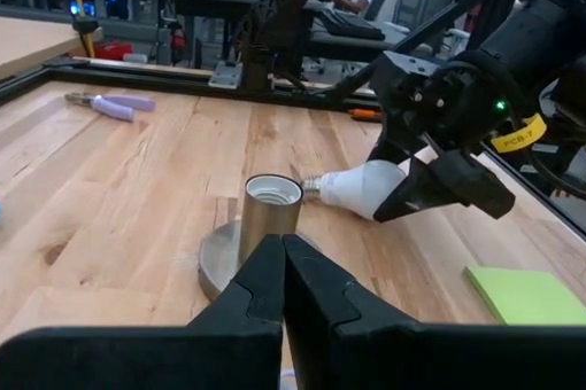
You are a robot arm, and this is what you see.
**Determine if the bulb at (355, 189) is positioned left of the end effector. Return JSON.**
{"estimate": false}

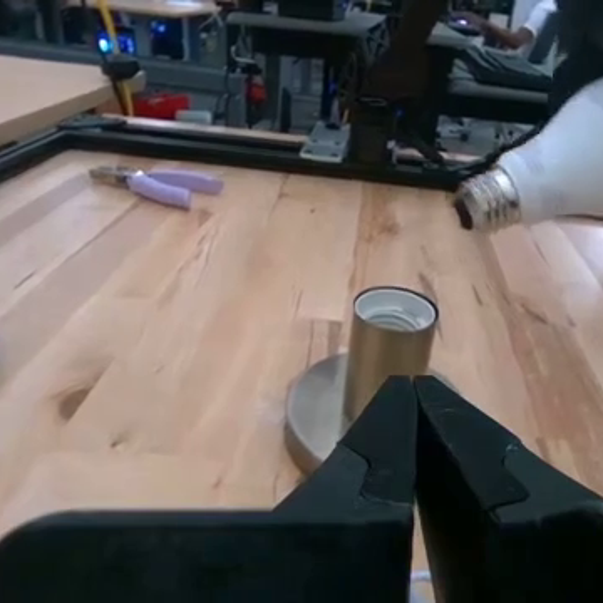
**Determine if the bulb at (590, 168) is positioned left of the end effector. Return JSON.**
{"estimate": false}

